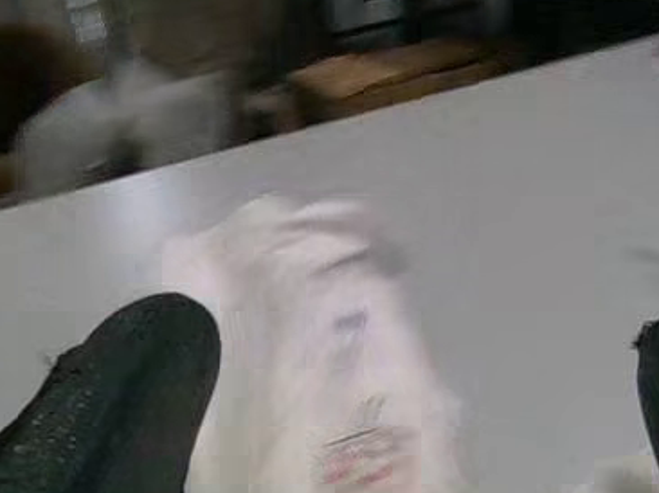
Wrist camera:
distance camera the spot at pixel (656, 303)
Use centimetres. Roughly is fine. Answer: About 34cm
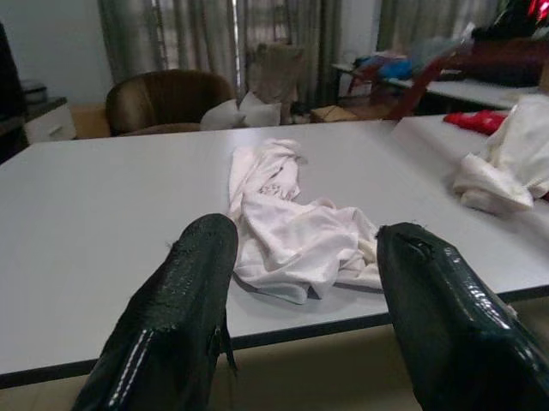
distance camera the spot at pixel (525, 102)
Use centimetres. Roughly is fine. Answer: About 52cm
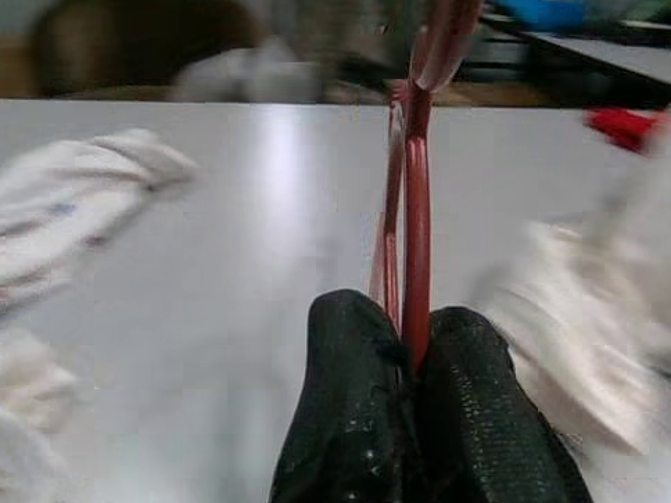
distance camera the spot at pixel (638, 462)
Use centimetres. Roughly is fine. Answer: About 21cm
